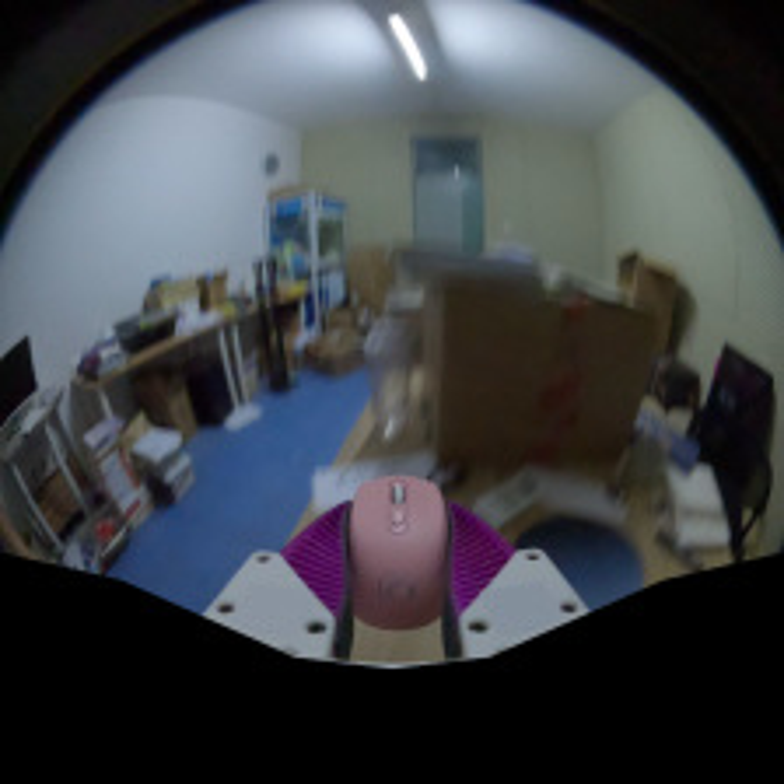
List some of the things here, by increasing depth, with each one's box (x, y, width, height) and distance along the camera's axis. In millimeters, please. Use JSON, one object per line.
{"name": "blue round mat", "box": [514, 518, 130, 91], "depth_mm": 286}
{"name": "large cardboard box", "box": [424, 276, 230, 193], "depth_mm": 443}
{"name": "large cardboard box", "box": [144, 276, 56, 36], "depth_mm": 1666}
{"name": "large cardboard box", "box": [304, 329, 60, 45], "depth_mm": 2692}
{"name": "glass door", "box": [413, 140, 70, 116], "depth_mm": 2942}
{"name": "large cardboard box", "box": [346, 245, 50, 70], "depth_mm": 3085}

